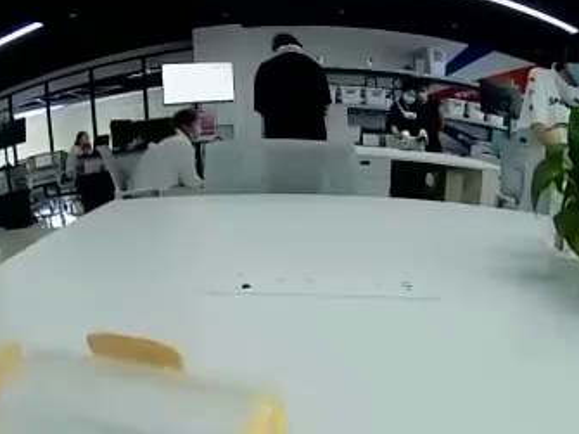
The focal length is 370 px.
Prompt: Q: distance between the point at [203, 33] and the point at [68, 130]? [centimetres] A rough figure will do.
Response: 219

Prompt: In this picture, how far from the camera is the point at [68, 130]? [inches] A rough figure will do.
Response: 164

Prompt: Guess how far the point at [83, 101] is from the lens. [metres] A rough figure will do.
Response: 4.14

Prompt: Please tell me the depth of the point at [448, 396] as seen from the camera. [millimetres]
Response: 254

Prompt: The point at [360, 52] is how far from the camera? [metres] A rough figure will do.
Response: 4.13

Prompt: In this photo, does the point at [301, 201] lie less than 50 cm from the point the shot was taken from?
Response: no

